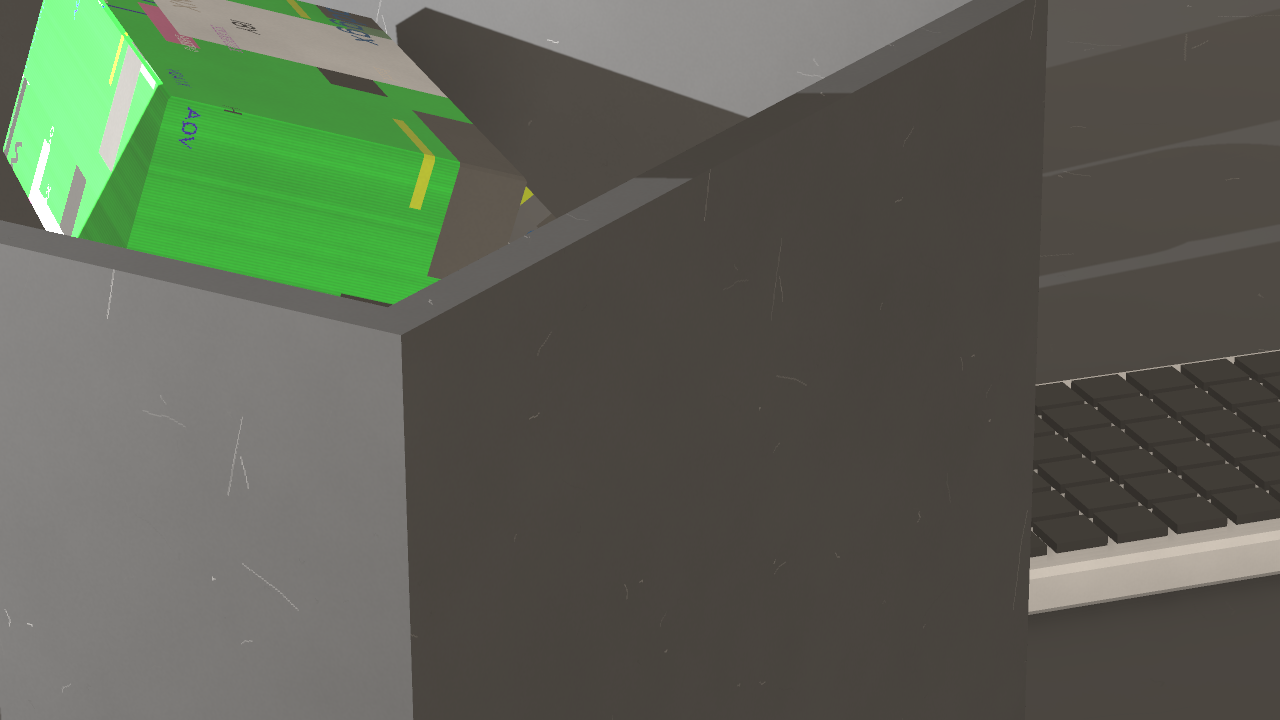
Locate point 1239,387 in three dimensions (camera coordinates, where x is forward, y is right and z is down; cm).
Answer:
(121.7, 18.7, 0.9)

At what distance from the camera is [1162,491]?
1143 mm

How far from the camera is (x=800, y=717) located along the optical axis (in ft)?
2.858

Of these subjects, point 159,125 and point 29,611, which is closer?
point 29,611

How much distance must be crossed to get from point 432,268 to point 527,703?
0.135m

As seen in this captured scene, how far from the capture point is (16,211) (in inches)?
43.13

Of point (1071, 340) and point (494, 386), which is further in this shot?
point (1071, 340)

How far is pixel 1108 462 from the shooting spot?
45.78 inches

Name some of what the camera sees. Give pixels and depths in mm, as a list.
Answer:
- box [255,145]: 846 mm

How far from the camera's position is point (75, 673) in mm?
778

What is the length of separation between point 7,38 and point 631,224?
36.0 cm

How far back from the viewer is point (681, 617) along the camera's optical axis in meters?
0.815

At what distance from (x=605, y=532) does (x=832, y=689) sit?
120 mm

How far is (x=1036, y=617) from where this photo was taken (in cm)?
110.3

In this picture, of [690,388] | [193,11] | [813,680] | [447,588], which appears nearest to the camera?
[447,588]

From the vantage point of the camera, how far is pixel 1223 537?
3.672ft

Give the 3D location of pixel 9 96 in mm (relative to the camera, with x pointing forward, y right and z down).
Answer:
(1083, -175, -73)

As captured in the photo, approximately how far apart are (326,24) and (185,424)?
0.251m
